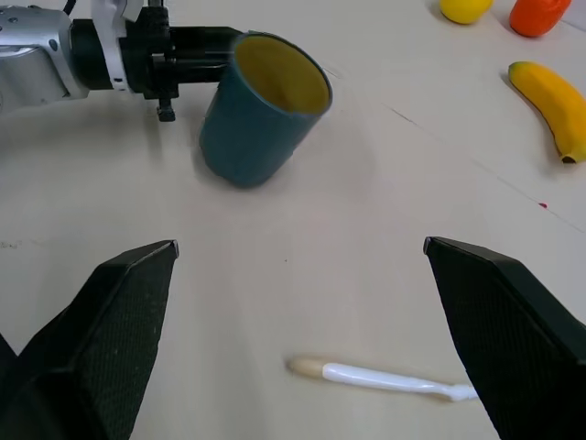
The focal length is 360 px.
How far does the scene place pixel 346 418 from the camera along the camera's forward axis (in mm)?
237

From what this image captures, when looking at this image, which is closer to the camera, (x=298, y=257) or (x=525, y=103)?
(x=298, y=257)

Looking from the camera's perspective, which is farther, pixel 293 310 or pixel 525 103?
pixel 525 103

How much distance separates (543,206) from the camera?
38.4 centimetres

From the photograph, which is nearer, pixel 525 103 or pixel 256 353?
pixel 256 353

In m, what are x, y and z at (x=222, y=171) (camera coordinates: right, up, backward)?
(-0.054, 0.038, -0.295)

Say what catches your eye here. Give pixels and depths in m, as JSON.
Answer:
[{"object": "toothbrush", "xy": [385, 378], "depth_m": 0.257}, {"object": "mug", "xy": [260, 110], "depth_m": 0.234}]

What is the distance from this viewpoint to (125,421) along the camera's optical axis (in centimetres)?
6.8

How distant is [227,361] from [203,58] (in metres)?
0.209

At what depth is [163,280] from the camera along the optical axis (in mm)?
93

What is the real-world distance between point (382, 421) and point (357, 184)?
19.3 centimetres

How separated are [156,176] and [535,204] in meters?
0.383

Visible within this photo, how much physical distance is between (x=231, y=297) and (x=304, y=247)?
7.1 cm

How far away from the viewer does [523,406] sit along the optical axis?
0.065 meters

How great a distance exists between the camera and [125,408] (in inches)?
2.70

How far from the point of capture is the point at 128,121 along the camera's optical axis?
31.7cm

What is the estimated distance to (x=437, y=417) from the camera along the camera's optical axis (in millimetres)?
247

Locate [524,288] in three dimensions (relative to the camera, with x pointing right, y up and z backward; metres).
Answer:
(0.045, -0.013, -0.068)
